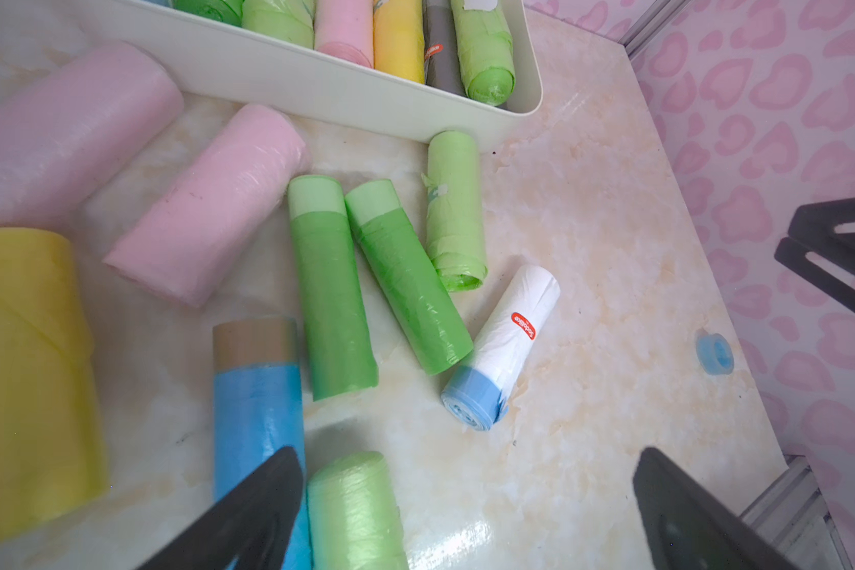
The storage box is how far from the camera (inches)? approx. 9.0 inches
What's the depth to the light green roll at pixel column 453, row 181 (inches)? approx. 11.8 inches
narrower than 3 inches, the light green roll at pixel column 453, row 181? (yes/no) yes
